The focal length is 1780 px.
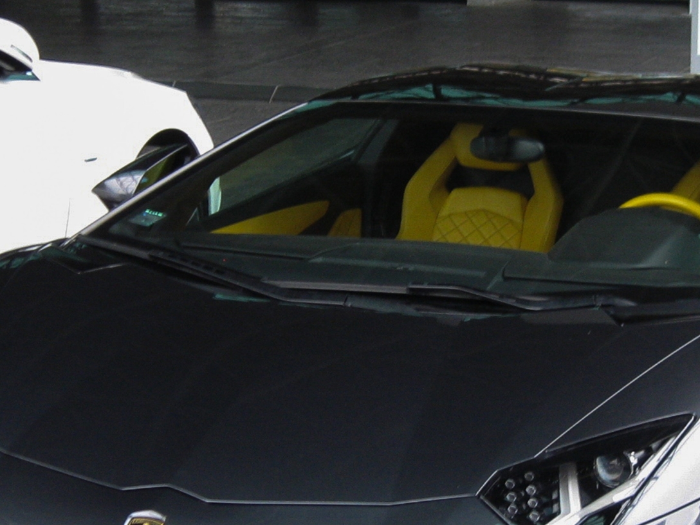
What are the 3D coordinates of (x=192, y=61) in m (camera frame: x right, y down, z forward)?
(-1.35, -1.72, 15.39)

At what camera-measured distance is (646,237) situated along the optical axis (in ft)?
13.2

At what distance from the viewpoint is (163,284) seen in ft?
13.2

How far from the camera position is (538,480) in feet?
10.4

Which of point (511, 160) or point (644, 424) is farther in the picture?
point (511, 160)

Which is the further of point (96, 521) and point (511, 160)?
point (511, 160)

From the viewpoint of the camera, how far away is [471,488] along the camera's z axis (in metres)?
3.14

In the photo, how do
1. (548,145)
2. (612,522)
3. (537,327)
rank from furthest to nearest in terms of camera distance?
1. (548,145)
2. (537,327)
3. (612,522)

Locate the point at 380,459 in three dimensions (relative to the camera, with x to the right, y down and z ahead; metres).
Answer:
(0.06, 0.36, 3.24)

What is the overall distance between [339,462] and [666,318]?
2.77ft

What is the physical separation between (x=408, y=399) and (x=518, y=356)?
10.3 inches

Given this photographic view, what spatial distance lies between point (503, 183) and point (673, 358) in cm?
104

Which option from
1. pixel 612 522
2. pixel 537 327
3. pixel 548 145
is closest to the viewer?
pixel 612 522

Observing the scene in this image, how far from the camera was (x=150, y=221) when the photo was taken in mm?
4432

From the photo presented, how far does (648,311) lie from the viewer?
3.71m

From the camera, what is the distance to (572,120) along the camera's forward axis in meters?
4.30

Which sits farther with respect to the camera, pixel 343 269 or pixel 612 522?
pixel 343 269

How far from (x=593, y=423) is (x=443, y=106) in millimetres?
1383

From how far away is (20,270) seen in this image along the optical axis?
424 centimetres

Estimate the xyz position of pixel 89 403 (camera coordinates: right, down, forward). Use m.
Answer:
(-0.51, 0.28, 3.54)

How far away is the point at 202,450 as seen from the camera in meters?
3.31

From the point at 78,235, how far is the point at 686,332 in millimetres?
1621

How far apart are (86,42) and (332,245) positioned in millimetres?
13063
